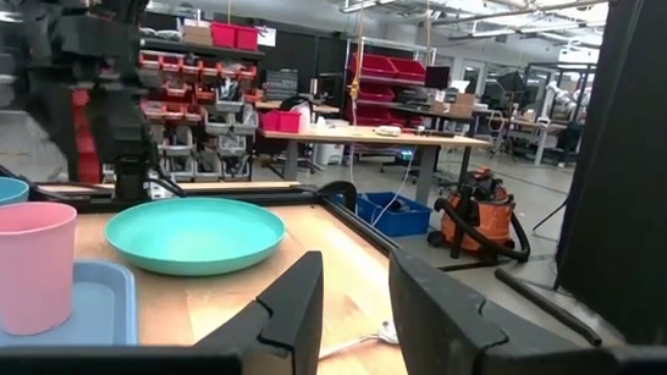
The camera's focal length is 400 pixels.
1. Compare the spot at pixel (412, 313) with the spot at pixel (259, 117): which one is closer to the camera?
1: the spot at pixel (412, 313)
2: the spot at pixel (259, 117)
1: the spot at pixel (412, 313)
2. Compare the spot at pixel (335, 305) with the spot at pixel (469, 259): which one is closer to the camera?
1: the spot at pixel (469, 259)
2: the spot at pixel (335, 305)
2: the spot at pixel (335, 305)
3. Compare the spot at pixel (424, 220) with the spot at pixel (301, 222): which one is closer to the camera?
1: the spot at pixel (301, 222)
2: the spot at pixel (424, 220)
1: the spot at pixel (301, 222)
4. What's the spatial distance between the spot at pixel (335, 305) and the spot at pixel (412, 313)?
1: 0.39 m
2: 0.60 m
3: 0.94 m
1: 0.39 m
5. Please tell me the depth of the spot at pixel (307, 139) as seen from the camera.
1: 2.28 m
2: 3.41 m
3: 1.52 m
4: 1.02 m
1: 2.28 m
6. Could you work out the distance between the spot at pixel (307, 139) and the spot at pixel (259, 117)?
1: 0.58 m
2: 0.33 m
2: 0.33 m
